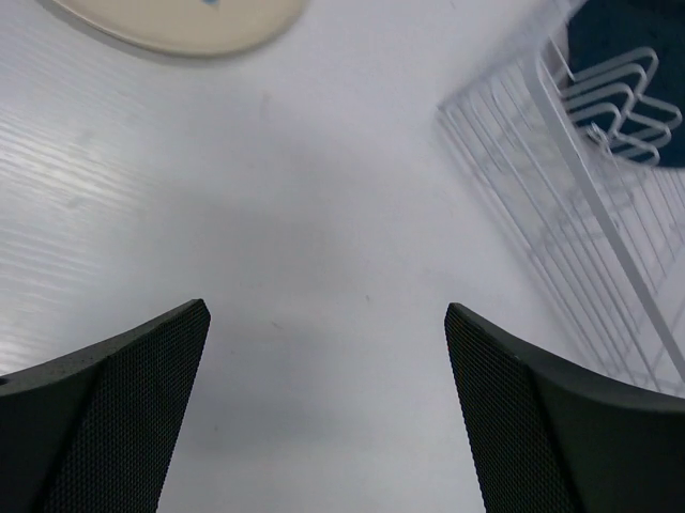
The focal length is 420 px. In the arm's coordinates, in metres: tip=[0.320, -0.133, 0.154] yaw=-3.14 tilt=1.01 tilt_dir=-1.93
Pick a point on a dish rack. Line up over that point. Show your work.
Dish rack: pixel (589, 198)
Going straight down, the gripper lands at: (225, 291)
Gap right in the image ≈ 0.236 m
Gap up in the image ≈ 0.071 m
Image right, in the arm's axes = (cos(yaw), sin(yaw)) = (cos(-3.14), sin(-3.14)) = (-1.000, -0.002)
Image up, in the arm's axes = (-sin(yaw), cos(yaw)) = (0.002, -1.000)
Move = gap right × image right + gap up × image up = 0.236 × (-1.000, -0.002) + 0.071 × (0.002, -1.000) = (-0.236, -0.071) m
New position = tip + move = (0.320, -0.133) + (-0.236, -0.071) = (0.084, -0.204) m
Distance to move = √((-0.236)² + (-0.071)²) = 0.246 m
Lined up to begin with (within 0.02 m)? 0.246 ≥ 0.02, so no
